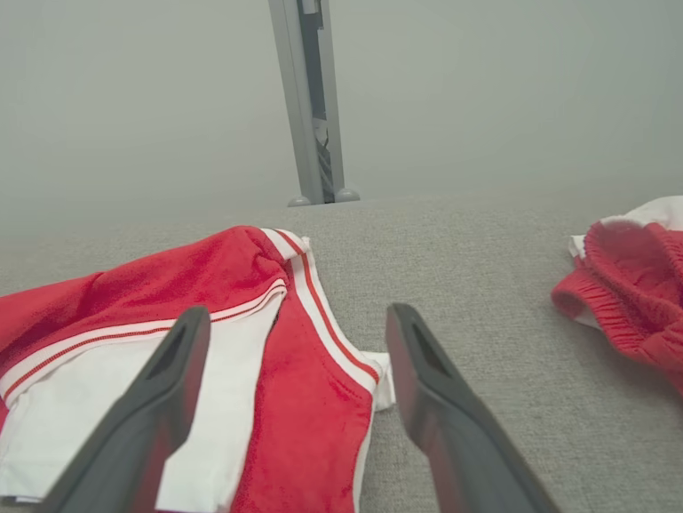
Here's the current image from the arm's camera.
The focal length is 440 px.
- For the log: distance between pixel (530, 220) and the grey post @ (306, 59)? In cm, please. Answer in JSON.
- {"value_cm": 41}
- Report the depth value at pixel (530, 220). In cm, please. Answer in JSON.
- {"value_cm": 34}
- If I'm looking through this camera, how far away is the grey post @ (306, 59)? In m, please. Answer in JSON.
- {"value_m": 0.62}
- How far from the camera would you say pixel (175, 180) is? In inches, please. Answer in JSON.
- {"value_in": 27}
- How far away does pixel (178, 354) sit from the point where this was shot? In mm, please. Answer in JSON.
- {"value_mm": 84}
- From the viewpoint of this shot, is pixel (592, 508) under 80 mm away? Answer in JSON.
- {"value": false}
